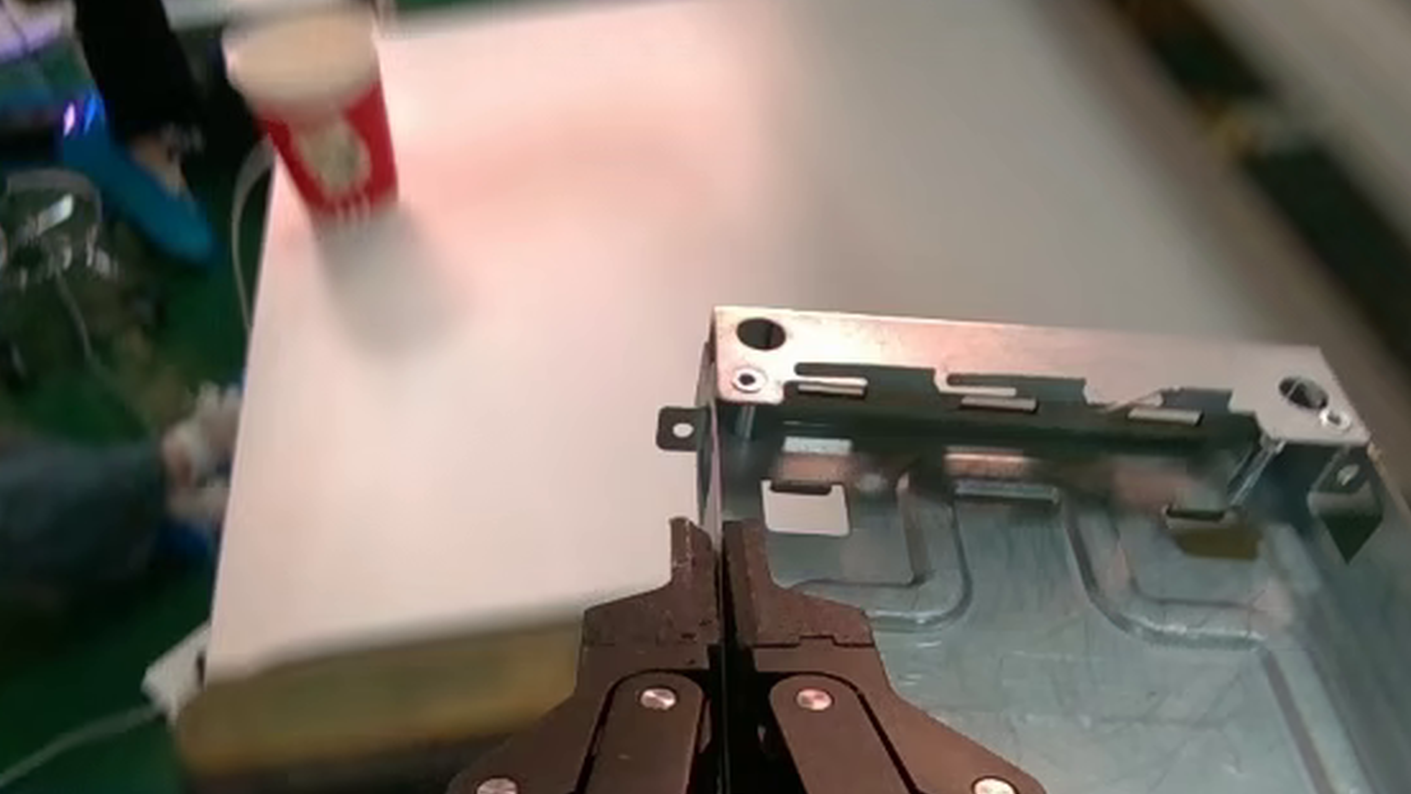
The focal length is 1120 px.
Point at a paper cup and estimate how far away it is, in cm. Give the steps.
Location: (299, 57)
Edges: (262, 128), (382, 104)
Apparent span = sqrt((382 - 262)**2 + (128 - 104)**2) = 122 px
Actual span ~ 6.2 cm
Distance from the camera = focal length * actual span / apparent span = 1120 * 6.2 / 122 = 56.9 cm
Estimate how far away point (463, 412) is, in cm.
51.2
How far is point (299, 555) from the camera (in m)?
0.47
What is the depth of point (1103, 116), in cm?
58.9
